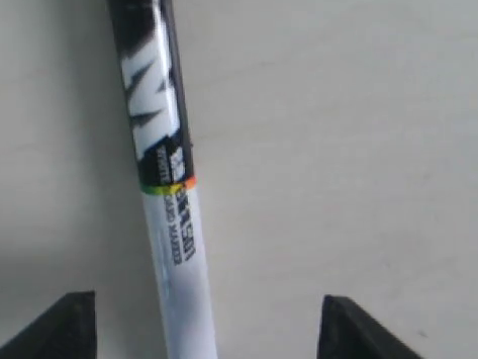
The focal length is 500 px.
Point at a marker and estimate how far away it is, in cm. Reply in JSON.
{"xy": [177, 263], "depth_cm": 13.4}
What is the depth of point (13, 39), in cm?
12.3
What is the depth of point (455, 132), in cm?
14.0
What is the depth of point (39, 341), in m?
0.090
